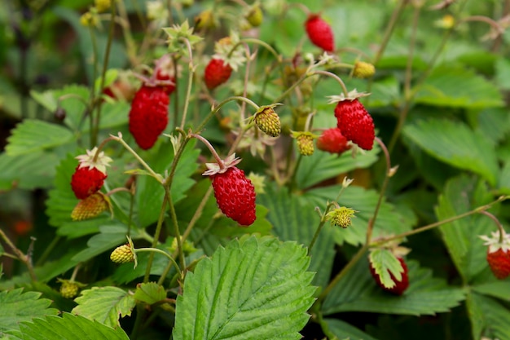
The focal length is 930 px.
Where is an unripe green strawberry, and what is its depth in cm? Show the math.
Pixel: (91, 206)
Opposite edges: (71, 217), (109, 198)
Size in the image = √((109 - 71)² + (217 - 198)²) = 42 px
Physical size ≈ 1.2 cm
Depth = focal length · physical size / size in the image = 930 · 1.2 / 42 = 26.6 cm
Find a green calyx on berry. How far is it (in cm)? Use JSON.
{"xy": [93, 161], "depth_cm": 25.1}
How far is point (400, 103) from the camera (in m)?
0.369
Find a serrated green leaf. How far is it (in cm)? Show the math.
Pixel: (390, 303)
Opposite edges: (330, 293), (463, 293)
Size in the image = 463 - 330 = 133 px
Physical size ≈ 4.1 cm
Depth = focal length · physical size / size in the image = 930 · 4.1 / 133 = 28.7 cm
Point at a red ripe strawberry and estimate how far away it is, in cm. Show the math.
Pixel: (233, 191)
Opposite edges: (216, 163), (248, 225)
Size in the image = √((248 - 216)² + (225 - 163)²) = 70 px
Physical size ≈ 1.7 cm
Depth = focal length · physical size / size in the image = 930 · 1.7 / 70 = 22.6 cm
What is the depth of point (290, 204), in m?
0.291
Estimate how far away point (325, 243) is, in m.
0.285
